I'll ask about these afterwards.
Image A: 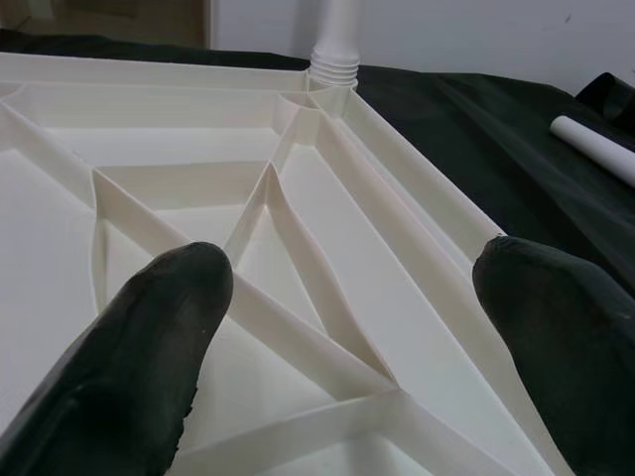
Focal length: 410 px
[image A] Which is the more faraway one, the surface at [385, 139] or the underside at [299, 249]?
surface at [385, 139]

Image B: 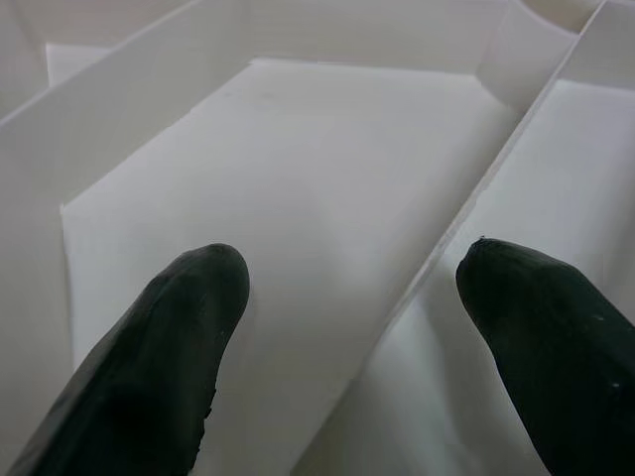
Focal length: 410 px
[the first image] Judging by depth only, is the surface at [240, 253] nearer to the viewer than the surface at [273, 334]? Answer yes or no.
no

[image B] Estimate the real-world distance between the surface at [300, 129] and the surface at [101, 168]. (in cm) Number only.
8.6

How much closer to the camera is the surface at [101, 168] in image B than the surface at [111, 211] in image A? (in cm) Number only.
4.0

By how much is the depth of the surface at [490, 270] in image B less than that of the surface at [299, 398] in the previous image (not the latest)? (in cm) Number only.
6.3

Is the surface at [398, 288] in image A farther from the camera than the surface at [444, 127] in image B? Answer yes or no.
yes

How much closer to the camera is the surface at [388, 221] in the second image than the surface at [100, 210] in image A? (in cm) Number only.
6.0

